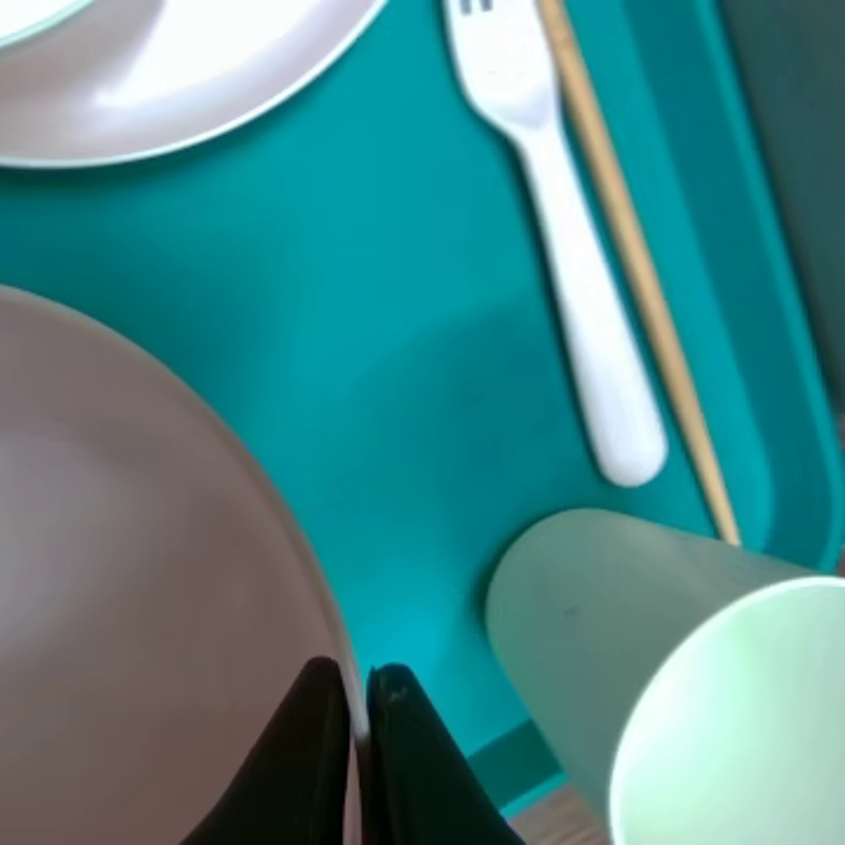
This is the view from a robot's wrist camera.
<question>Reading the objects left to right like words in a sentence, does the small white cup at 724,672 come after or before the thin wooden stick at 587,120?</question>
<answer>after</answer>
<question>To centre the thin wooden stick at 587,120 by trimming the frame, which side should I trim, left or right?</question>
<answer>left</answer>
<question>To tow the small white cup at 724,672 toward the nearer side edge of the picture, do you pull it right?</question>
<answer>yes</answer>
